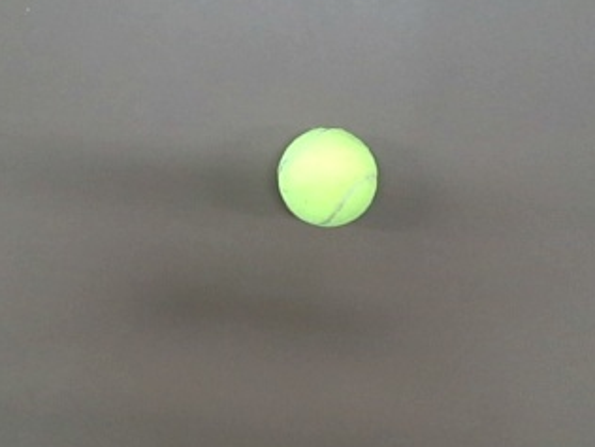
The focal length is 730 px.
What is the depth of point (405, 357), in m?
0.551
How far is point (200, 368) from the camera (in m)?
0.557
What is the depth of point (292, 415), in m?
0.565
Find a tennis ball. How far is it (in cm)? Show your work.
Pixel: (328, 168)
Opposite edges: (277, 177), (375, 177)
Apparent size = 375 − 277 = 98 px
Real size ≈ 6.3 cm
Depth = focal length × real size / apparent size = 730 × 6.3 / 98 = 46.9 cm
